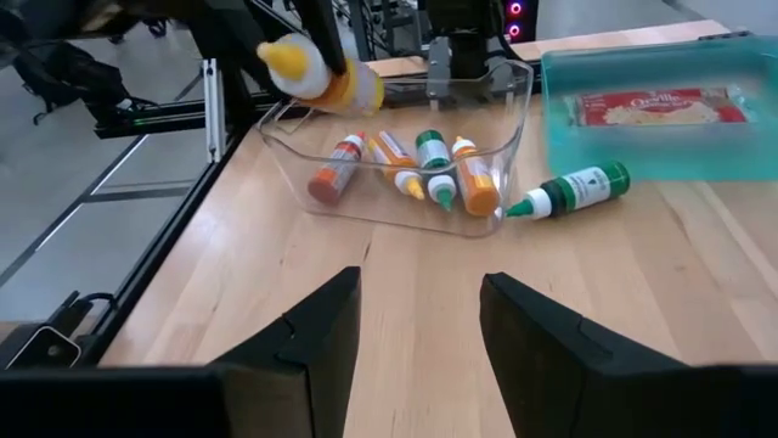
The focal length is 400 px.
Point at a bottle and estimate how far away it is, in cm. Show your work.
Pixel: (596, 184)
Edges: (506, 213), (627, 174)
Size in pixels = sqrt((627 - 506)**2 + (213 - 174)**2) = 127 px
Physical size ~ 11.8 cm
Depth = focal length * physical size / size in pixels = 400 * 11.8 / 127 = 37.2 cm
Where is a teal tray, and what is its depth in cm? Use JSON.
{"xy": [709, 151], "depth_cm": 36.3}
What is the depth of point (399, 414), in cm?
27.5
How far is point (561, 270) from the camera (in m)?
0.34
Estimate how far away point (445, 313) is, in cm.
32.7
